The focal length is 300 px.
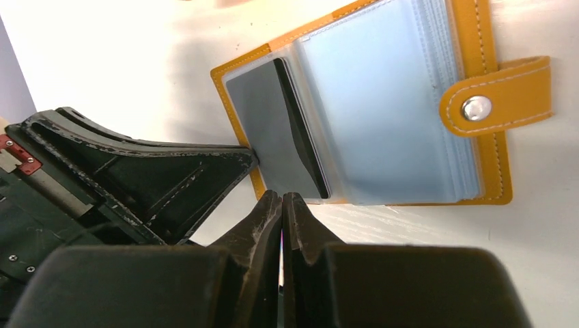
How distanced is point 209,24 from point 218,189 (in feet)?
0.37

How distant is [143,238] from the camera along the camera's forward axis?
165 mm

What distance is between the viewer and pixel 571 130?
0.376ft

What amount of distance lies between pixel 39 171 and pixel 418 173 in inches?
7.33

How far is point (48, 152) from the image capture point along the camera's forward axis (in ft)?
0.46

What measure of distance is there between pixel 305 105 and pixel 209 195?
0.08 m

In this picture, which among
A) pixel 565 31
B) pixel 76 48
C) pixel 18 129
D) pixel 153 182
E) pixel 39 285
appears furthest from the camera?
pixel 76 48

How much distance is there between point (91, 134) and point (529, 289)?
23.8 cm

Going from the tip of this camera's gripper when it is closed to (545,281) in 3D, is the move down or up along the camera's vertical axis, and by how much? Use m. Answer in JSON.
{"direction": "down", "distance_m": 0.038}

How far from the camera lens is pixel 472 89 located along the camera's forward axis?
0.376ft

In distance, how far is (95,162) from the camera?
0.15 metres

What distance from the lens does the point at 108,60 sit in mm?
292

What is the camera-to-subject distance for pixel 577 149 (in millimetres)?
115

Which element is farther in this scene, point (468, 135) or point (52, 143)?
point (52, 143)

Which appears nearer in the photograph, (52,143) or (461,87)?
(461,87)

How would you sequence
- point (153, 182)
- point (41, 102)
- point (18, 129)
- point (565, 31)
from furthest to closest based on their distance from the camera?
point (41, 102) → point (153, 182) → point (18, 129) → point (565, 31)

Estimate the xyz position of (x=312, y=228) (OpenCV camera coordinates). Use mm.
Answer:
(8, 21, 95)

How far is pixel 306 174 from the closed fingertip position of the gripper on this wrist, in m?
0.04

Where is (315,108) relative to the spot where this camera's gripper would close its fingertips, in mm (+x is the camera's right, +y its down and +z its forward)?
(19, -50, 25)

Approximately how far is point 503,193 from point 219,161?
0.508ft

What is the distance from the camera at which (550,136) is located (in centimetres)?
11.8

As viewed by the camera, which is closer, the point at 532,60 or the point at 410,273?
the point at 410,273

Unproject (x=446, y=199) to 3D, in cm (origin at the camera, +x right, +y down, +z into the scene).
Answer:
(8.1, 1.9, 14.9)

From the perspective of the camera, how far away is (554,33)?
10.8 cm

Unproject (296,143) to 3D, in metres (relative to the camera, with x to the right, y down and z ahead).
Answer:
(0.006, -0.012, 0.184)

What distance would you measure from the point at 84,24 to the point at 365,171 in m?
0.32

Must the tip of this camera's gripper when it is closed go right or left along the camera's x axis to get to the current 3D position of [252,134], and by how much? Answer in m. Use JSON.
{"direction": "left", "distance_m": 0.022}
